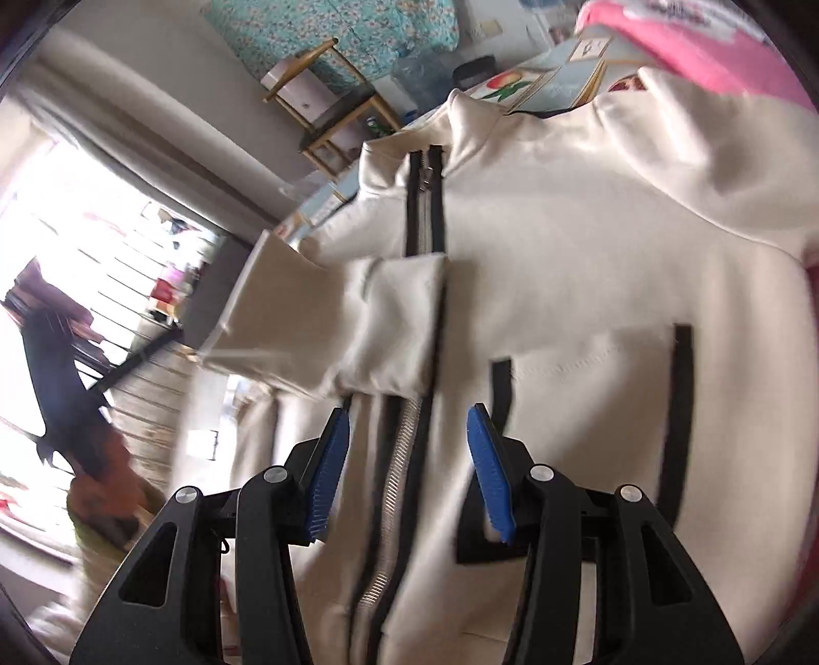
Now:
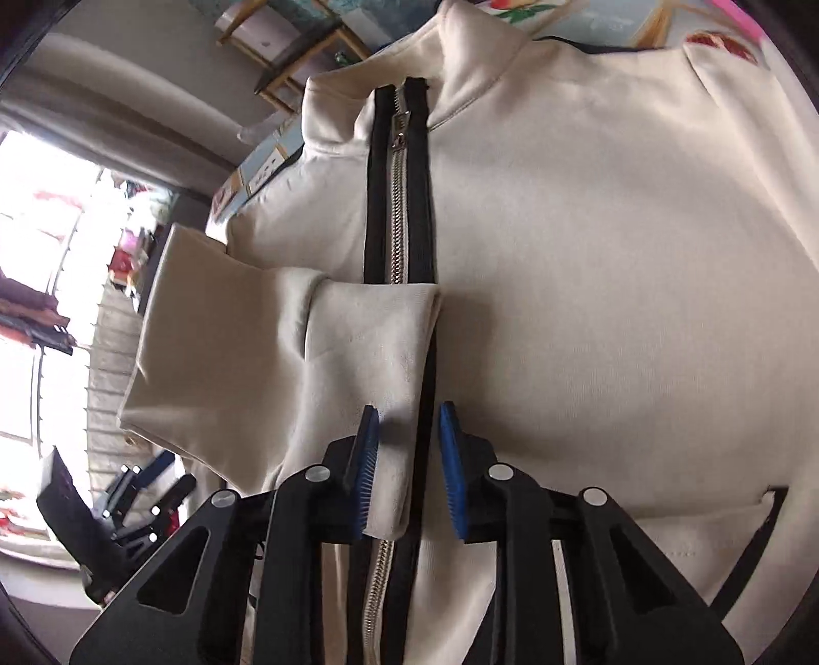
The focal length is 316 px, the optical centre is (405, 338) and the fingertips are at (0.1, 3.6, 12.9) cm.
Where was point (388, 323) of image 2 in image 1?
[417, 275]
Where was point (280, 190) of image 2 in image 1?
[341, 220]
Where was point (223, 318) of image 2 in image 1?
[299, 294]
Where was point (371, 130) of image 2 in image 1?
[408, 179]
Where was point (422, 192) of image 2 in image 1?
[438, 214]
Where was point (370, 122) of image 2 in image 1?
[407, 174]
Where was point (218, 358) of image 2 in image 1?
[293, 318]
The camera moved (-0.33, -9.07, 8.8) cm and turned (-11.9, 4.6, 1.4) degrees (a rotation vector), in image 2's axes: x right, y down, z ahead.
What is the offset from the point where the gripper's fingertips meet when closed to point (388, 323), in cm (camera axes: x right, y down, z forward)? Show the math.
In image 1: (417, 275)
Lens distortion: small
Corrected for the turn = (417, 275) rotated by (11.9, -4.6, -1.4) degrees = (389, 203)
Parallax in y = 203 − 323 = -120 px
Pixels from centre = 203 − 338 = -135 px
Depth = (focal length × move down − pixels from centre × move ahead) ÷ parallax = (316 × (-9.07) − (-135) × 8.8) ÷ (-120) = (-2866.12 − (-1188)) ÷ (-120) = -1678.12 ÷ (-120) = 14.0 cm
Right of the camera = (x − centre x) × depth ÷ focal length = (388 − 405) × 14.0 ÷ 316 = -0.8 cm
Down from the camera = (y − centre y) × depth ÷ focal length = (323 − 338) × 14.0 ÷ 316 = -0.7 cm
Offset = (right, down, depth) − fingertips = (-0.8, -0.7, 14.0) − (0.1, 3.6, 12.9) = (-0.9, -4.3, 1.1) cm
Between the fingers? no
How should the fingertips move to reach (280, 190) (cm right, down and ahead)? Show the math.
In image 1: (341, 220)
Lens distortion: too large to triangulate
Depth by eye ≈ 24.7 cm
Right of the camera ≈ -11.4 cm
Down from the camera ≈ -13.5 cm
Offset = (right, down, depth) − fingertips = (-11.4, -13.5, 24.7) − (0.1, 3.6, 12.9) = (-11.5, -17.1, 11.8) cm
Between the fingers? no
